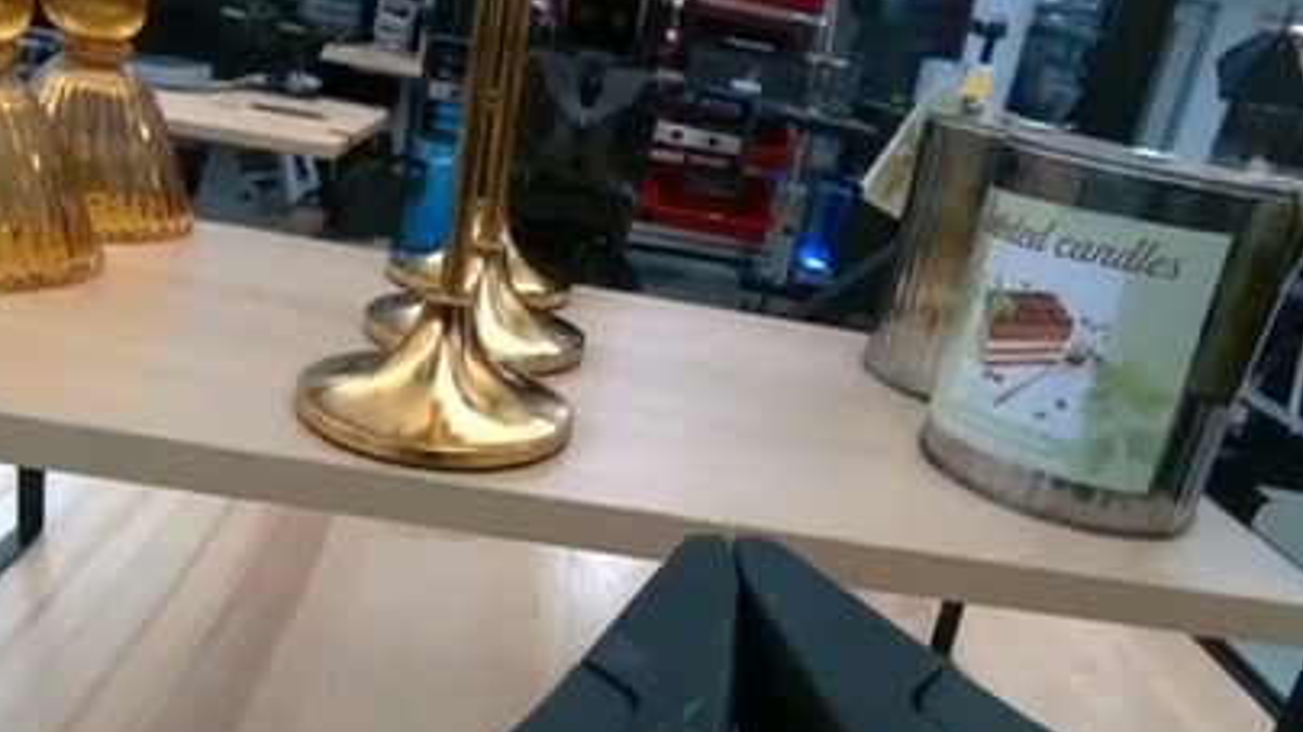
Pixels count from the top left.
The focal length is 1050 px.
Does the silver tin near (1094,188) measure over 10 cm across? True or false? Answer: false
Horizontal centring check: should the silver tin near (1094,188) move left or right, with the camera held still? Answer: left
